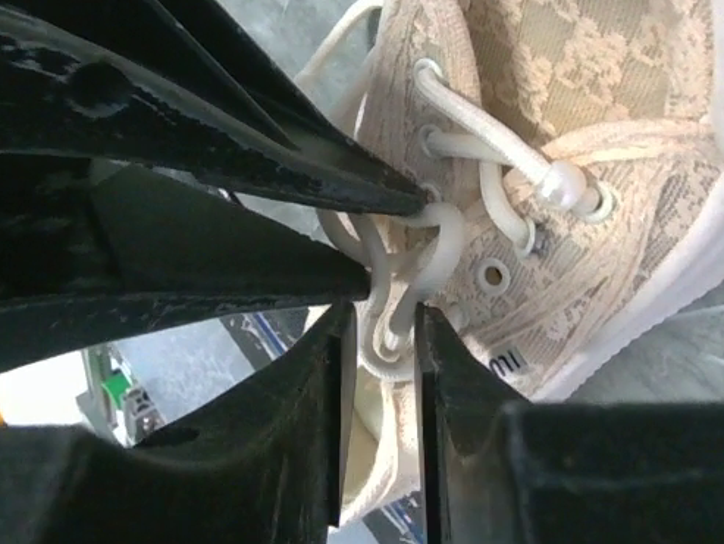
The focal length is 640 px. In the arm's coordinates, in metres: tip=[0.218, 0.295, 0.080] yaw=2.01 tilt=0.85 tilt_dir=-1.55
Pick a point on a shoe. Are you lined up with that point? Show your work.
Shoe: pixel (643, 62)
Going straight down, the gripper lands at: (559, 212)
Offset right in the picture: about 0.033 m
Offset up in the picture: about 0.059 m
Picture right, in the arm's axes = (cos(yaw), sin(yaw)) = (cos(2.01), sin(2.01)) = (-0.425, 0.905)
Picture up, in the arm's axes = (-sin(yaw), cos(yaw)) = (-0.905, -0.425)
Move = offset right * picture right + offset up * picture up = 0.033 * (-0.425, 0.905) + 0.059 * (-0.905, -0.425) = (-0.067, 0.005) m
New position = tip + move = (0.218, 0.295) + (-0.067, 0.005) = (0.151, 0.300) m
Distance to move = sqrt((-0.067)^2 + 0.005^2) = 0.067 m
Lined up (within 0.02 m)? 0.067 >= 0.02, so no
